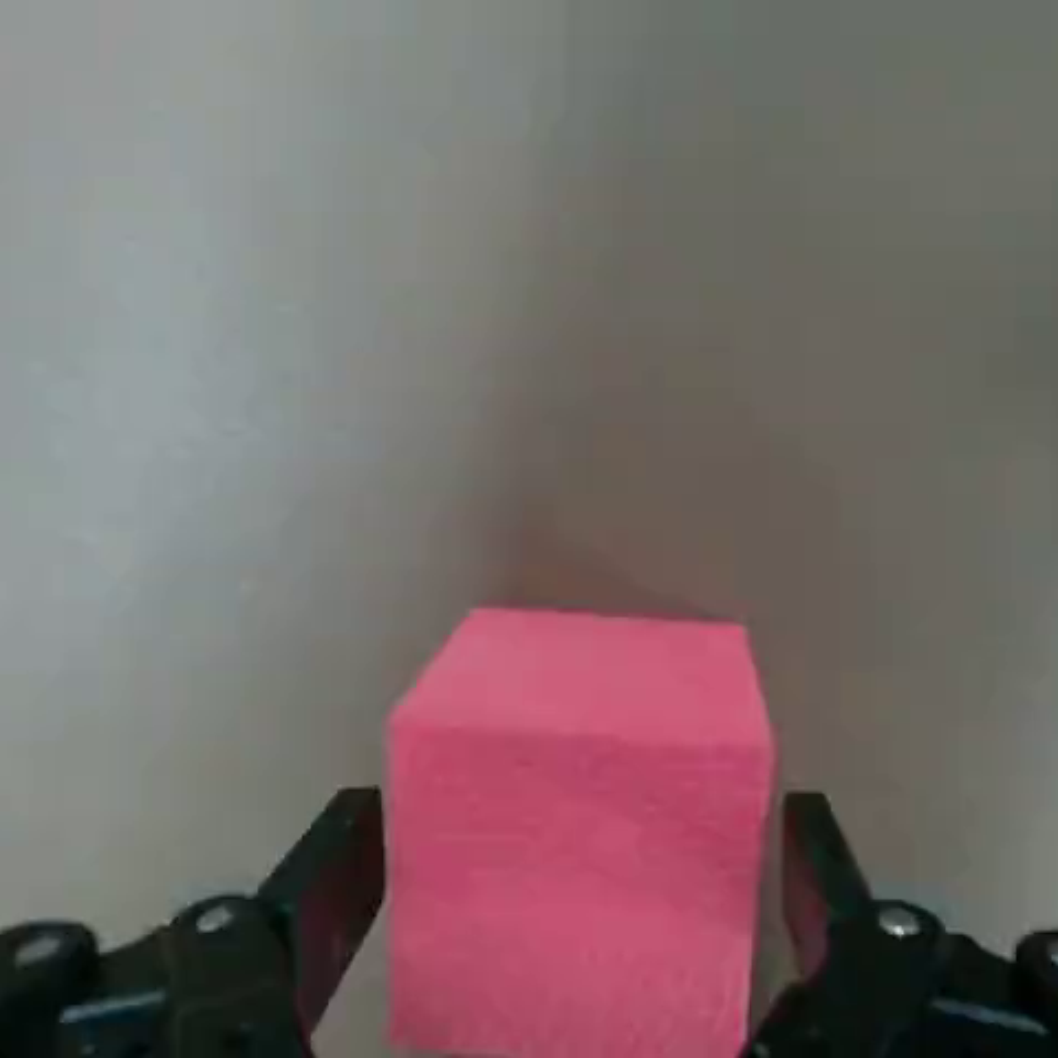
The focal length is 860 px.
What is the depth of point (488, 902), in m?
0.124
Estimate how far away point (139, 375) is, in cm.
17.7
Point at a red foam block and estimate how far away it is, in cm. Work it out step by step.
Location: (580, 761)
Edge pixels: (389, 827), (761, 846)
Size in pixels = √((761 - 389)² + (846 - 827)²) = 372 px
Actual size ≈ 5.4 cm
Depth = focal length · actual size / size in pixels = 860 · 5.4 / 372 = 12.5 cm
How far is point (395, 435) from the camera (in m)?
0.177
